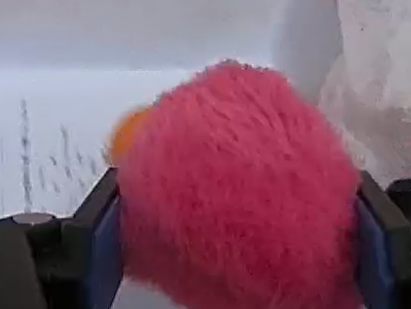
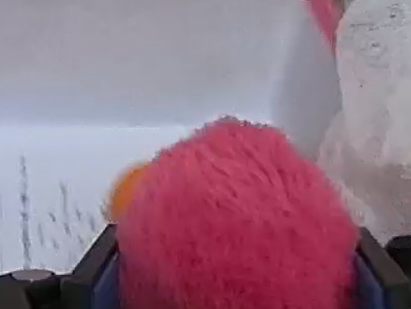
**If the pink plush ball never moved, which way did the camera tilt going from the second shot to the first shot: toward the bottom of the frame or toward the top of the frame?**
toward the bottom of the frame

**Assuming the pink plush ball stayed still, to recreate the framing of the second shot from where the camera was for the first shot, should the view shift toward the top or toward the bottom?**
toward the top

